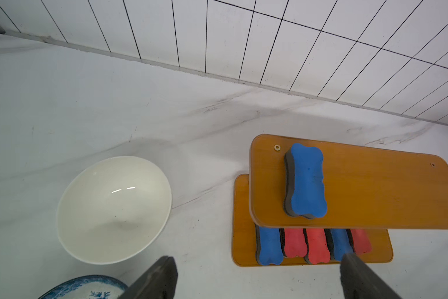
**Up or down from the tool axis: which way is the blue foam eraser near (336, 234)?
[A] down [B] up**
A

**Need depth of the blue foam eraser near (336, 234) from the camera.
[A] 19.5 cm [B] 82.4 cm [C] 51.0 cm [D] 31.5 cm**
D

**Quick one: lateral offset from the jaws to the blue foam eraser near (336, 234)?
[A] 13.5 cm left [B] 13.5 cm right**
B

